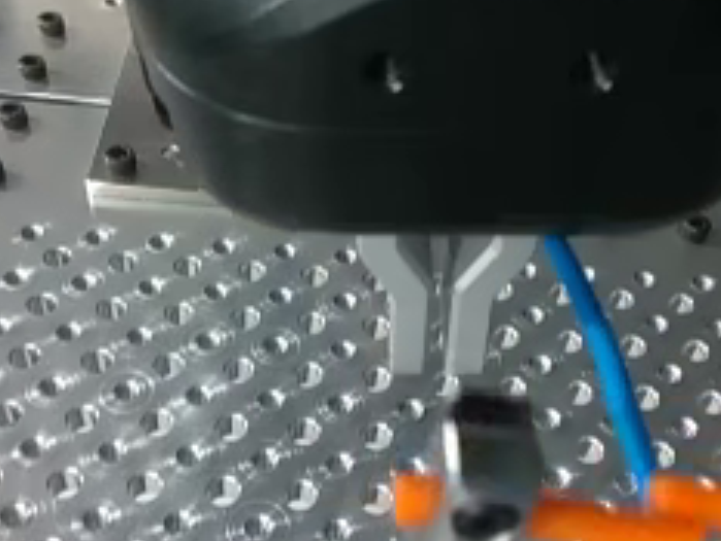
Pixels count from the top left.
Query: dist point (710, 462) to point (208, 267)?
Options: 8.6 centimeters | 56.8 centimeters | 30.2 centimeters | 16.1 centimeters
Result: 16.1 centimeters
Query: How far is it from point (258, 270) over to point (710, 251)?
Options: 15.6 centimeters | 24.2 centimeters
Result: 15.6 centimeters
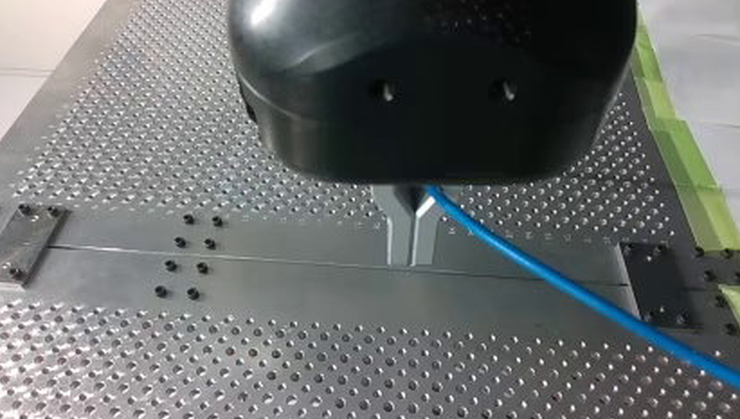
Query: dist point (269, 155) to point (614, 229)?
Options: 72.1 centimeters | 39.3 centimeters
Result: 39.3 centimeters
Query: How far is it from point (510, 191) over to point (370, 225)?
Options: 33.7 centimeters | 16.6 centimeters
Result: 16.6 centimeters
